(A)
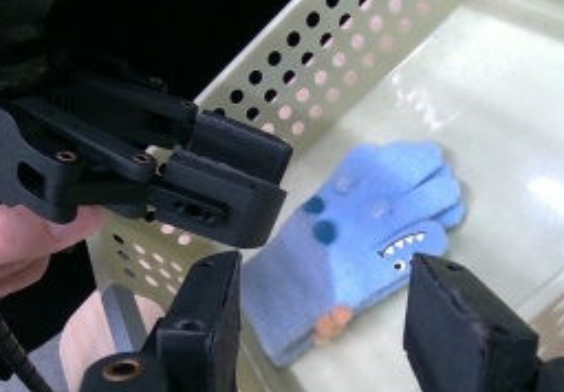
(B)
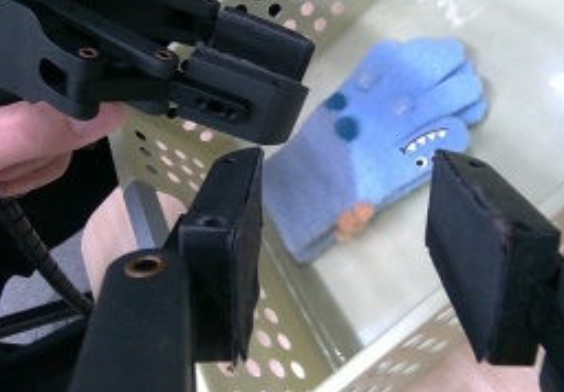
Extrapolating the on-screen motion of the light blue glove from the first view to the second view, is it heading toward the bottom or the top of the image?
The top

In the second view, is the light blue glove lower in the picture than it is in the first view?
No

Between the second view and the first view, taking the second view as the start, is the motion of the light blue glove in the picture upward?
No

